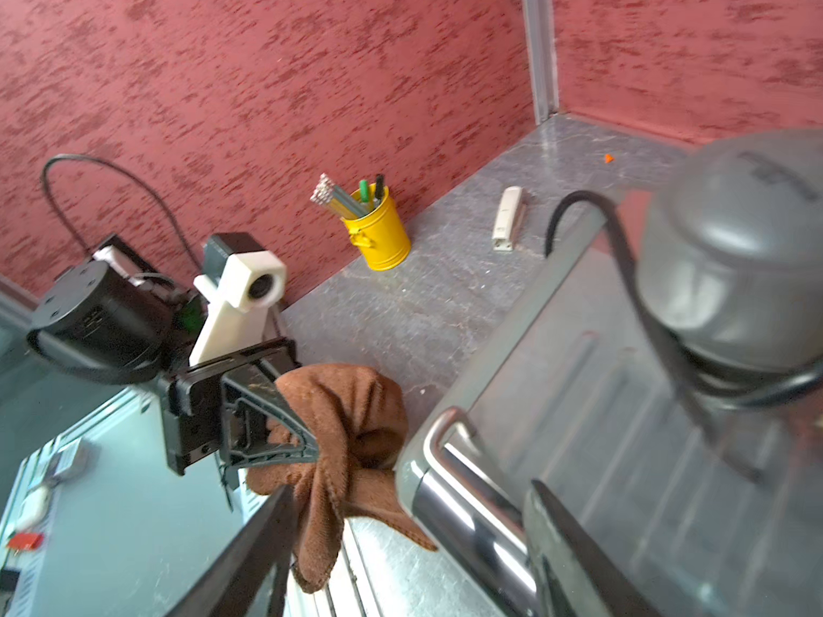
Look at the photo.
Cutting a strip off one side of this photo to lose the dome near (788, 248) but keep the polished metal rail near (470, 489), which side should I cut, left or right?
Answer: right
Which of the gripper's sides, left or right, faces away from the dome near (788, 248) from the wrist camera's view?
Answer: left
With a dark bar growing down from the image's top, would the polished metal rail near (470, 489) stay uncovered longer than the dome near (788, 248)?
Answer: yes
